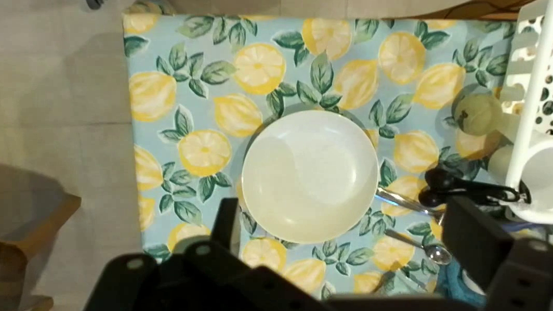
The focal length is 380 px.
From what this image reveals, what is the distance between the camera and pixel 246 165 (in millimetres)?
576

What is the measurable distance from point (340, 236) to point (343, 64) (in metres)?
0.286

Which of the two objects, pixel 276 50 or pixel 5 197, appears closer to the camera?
pixel 276 50

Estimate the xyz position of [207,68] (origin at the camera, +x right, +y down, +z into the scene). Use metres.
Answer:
(-0.101, -0.126, 0.560)

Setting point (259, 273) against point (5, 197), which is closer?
point (259, 273)

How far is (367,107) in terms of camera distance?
0.606 meters

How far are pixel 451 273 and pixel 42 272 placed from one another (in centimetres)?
139.2

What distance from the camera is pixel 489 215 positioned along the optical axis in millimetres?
665

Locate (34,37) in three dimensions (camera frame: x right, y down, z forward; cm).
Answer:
(-77.3, -37.7, 121.8)

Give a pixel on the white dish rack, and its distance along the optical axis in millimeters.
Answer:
(525, 145), 517 millimeters

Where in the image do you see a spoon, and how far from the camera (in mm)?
(436, 254), 676 mm

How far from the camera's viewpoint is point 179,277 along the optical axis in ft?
0.360

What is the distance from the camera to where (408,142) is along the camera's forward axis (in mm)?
629

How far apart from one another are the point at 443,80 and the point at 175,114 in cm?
42.1

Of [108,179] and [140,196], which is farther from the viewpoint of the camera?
[108,179]

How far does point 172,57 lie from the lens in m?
0.550

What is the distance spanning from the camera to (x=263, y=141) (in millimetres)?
575

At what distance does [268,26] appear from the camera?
21.93 inches

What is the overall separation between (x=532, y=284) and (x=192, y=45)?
528 mm
